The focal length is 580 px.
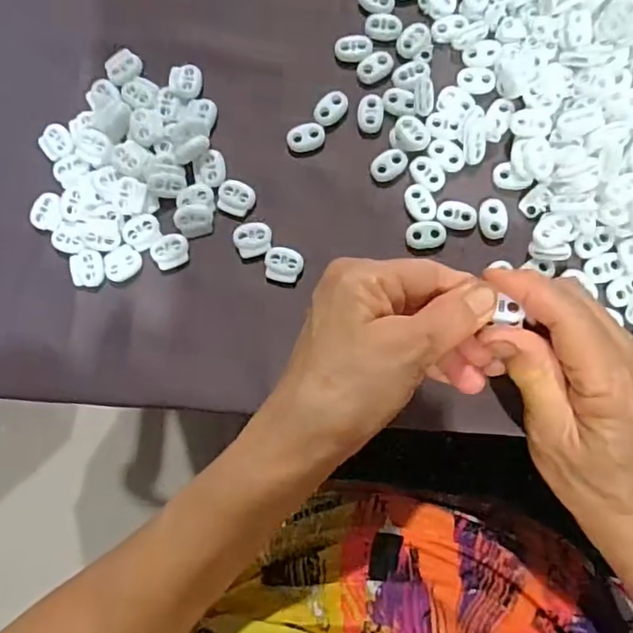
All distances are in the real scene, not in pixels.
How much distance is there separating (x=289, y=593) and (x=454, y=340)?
0.167 metres

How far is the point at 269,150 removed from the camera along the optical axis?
344 millimetres

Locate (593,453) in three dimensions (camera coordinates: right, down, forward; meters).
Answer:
(0.113, 0.055, 0.236)

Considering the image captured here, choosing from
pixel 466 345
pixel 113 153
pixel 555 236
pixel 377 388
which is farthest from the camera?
pixel 113 153

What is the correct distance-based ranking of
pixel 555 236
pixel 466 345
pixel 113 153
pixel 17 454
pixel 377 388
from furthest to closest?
pixel 17 454
pixel 113 153
pixel 555 236
pixel 466 345
pixel 377 388

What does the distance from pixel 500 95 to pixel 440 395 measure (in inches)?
6.86

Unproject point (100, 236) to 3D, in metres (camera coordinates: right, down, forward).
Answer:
(-0.127, -0.048, 0.346)

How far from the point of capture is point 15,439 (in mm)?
942

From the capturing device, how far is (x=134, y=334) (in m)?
0.343

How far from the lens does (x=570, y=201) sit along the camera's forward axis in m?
0.305

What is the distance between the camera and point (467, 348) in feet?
0.876

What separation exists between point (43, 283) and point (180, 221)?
0.301ft

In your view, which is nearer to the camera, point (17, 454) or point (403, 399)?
point (403, 399)

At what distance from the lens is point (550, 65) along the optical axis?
1.025 feet

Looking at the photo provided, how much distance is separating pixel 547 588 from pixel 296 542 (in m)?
0.135

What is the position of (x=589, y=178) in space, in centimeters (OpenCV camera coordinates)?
(14.6, -7.4, 30.2)

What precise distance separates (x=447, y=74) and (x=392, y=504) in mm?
251

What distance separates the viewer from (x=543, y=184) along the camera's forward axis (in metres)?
0.315

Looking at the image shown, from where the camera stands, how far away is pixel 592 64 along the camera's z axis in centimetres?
30.3

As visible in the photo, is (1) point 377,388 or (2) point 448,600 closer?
(1) point 377,388

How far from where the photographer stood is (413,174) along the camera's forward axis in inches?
12.93

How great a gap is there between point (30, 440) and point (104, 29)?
2.462 ft

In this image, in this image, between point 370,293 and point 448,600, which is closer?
point 370,293
